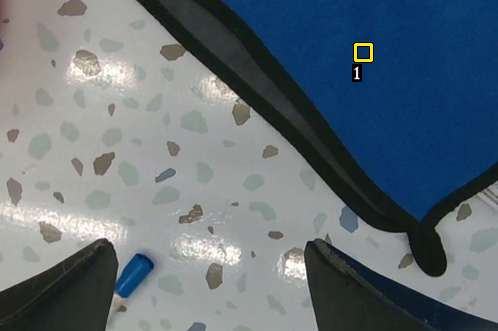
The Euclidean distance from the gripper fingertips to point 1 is 18.1 cm.
